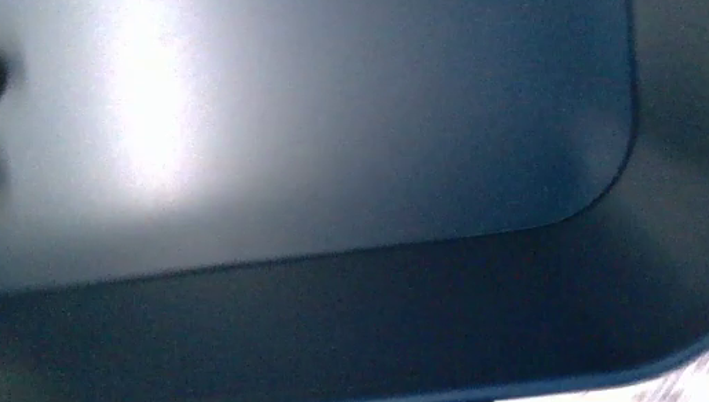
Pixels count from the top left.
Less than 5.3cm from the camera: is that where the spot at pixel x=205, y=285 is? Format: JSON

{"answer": false}

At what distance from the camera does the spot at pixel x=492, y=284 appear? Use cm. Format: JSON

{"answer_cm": 10.4}

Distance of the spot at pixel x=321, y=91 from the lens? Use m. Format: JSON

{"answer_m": 0.117}

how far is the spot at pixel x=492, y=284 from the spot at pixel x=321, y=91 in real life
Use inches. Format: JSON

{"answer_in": 1.9}

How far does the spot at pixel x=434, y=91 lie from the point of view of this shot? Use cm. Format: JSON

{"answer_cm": 11.4}

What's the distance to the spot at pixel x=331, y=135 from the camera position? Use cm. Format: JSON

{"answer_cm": 11.9}

